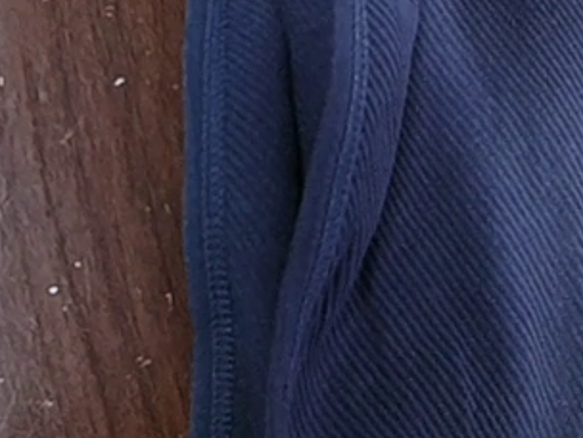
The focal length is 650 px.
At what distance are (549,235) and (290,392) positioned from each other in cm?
6.8

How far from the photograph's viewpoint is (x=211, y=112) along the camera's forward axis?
4.78 inches

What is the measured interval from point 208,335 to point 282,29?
0.060m

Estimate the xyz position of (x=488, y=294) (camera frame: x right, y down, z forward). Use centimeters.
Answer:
(4.1, 1.6, 13.0)

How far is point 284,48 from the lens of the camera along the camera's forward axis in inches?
4.90

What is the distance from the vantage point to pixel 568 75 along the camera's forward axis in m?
0.146

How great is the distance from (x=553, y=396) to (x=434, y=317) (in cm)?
3.5

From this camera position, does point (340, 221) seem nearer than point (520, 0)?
Yes

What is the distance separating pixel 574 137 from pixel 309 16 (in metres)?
0.071

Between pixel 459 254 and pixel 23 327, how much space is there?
0.282ft

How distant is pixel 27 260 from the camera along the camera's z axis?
111mm

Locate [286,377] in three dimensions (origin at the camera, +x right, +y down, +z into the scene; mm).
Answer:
(-1, 28, 112)

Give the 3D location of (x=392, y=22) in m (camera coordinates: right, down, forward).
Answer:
(0.021, -0.040, 0.127)

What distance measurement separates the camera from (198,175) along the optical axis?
0.395 feet

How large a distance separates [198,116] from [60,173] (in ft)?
0.093

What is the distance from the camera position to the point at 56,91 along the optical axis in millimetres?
115

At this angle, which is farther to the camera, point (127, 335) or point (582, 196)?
point (582, 196)

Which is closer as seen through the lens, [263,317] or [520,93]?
[263,317]

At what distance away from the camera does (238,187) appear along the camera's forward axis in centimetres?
12.1

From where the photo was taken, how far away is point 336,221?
11.5 centimetres

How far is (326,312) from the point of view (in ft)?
0.390
